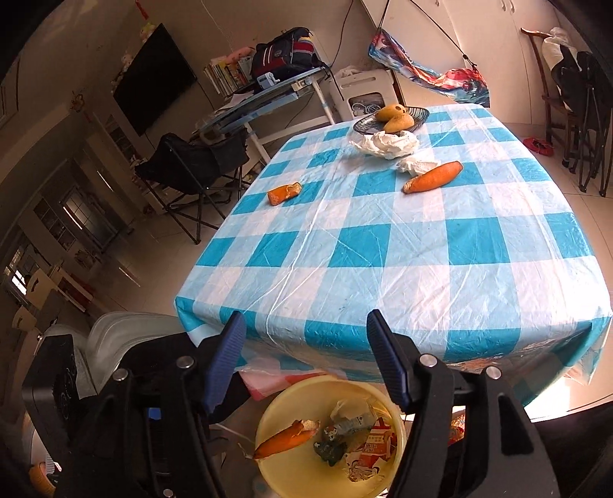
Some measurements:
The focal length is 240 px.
> Tell me which of point [158, 121] and point [375, 114] is more distant from the lens.
1: point [158, 121] 2: point [375, 114]
1
> whats closer to the camera point [128, 163] or point [224, 97]
1: point [224, 97] 2: point [128, 163]
1
> What is the direct line distance between point [153, 301] and point [158, 121]?
1: 183 cm 2: 394 cm 3: 85 cm 4: 847 cm
1
> What's the distance from my viewpoint to point [426, 326]?
1: 6 cm 2: 14 cm 3: 3 cm
2
> Work out whether point [153, 301] or point [350, 259] is the more distant one.
1: point [350, 259] 2: point [153, 301]
2
> I want to know how far point [375, 114] is from point [224, 97].
1: 137 cm 2: 216 cm
1
